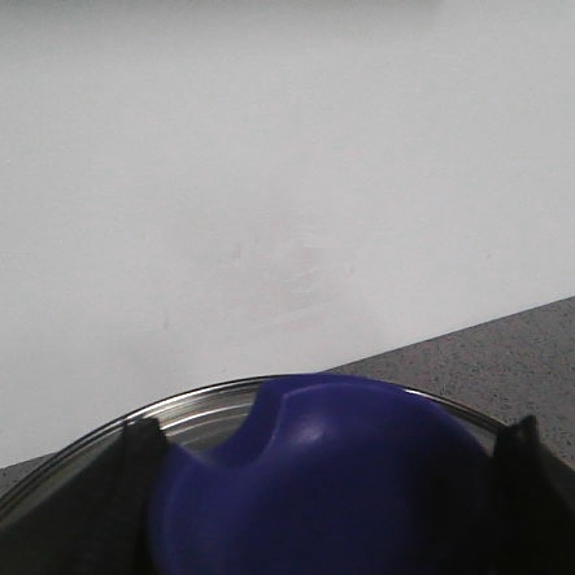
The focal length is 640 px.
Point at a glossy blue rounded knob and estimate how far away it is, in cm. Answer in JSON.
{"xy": [342, 509], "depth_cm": 10.7}
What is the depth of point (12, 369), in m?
0.354
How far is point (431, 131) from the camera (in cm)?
40.7
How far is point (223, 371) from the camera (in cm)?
42.0
